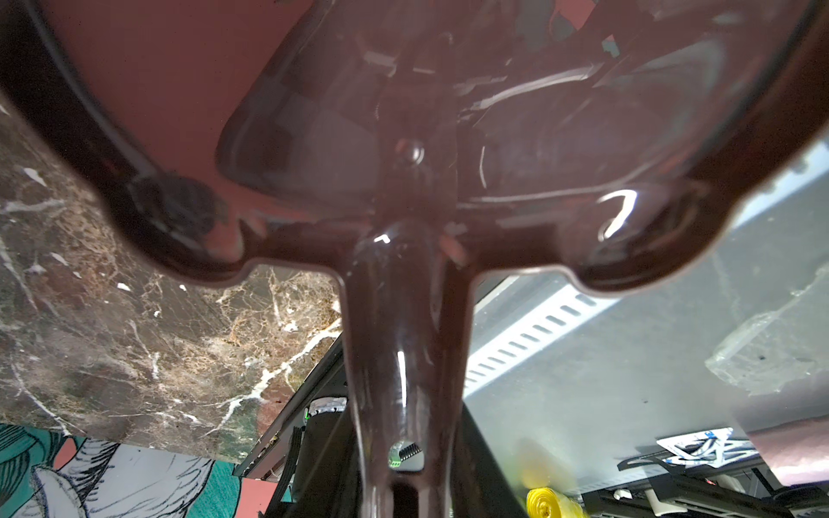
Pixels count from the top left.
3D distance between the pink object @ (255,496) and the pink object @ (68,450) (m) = 0.242
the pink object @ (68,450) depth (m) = 0.373
